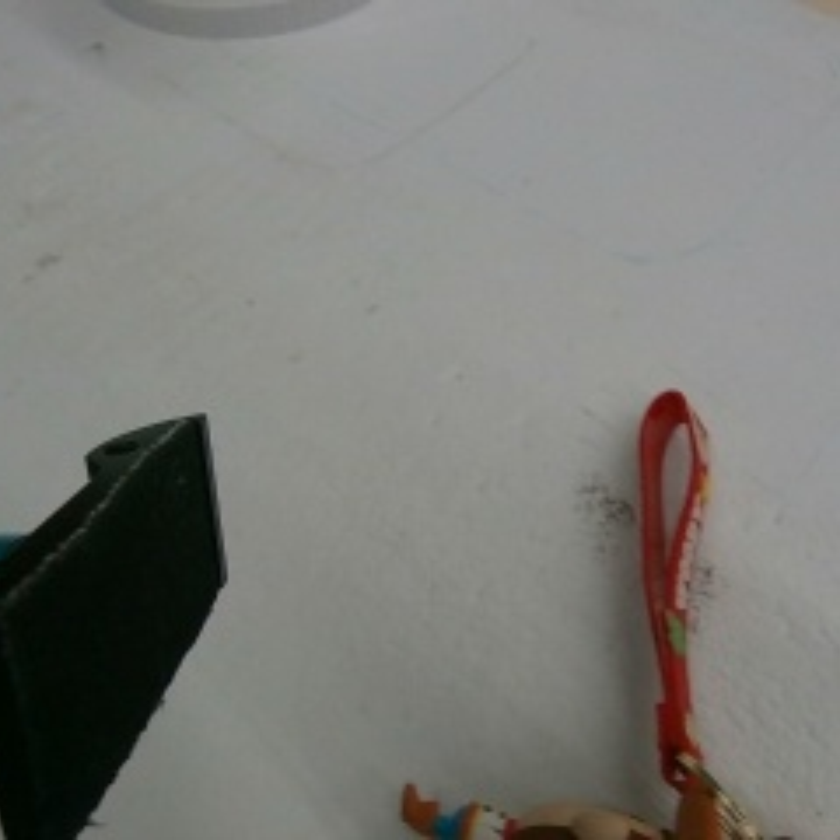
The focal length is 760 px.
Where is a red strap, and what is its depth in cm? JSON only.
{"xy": [666, 418], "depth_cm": 22.8}
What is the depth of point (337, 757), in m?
0.188
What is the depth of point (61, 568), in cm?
6.5
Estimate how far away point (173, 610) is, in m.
0.082
